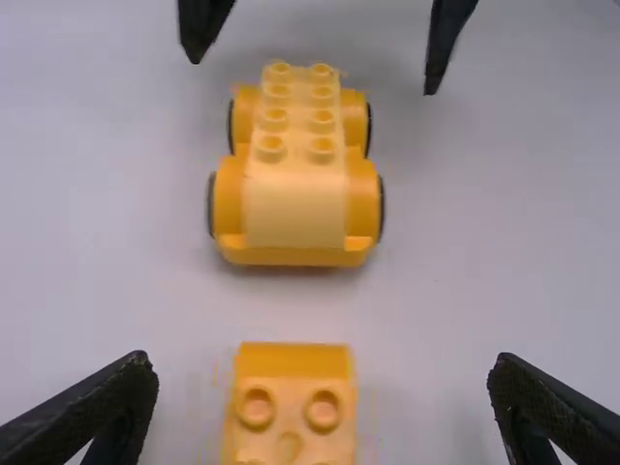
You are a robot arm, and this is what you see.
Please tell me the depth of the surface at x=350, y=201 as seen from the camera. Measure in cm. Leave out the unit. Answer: 12.2
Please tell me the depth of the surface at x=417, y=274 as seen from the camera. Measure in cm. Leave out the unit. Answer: 14.4
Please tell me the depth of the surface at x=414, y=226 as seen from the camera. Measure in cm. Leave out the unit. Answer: 16.0
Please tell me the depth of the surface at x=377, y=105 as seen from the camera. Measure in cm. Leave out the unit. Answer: 21.6
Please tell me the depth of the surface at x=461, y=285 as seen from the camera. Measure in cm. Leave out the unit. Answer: 14.3
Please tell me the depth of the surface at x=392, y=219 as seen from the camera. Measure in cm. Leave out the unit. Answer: 16.1
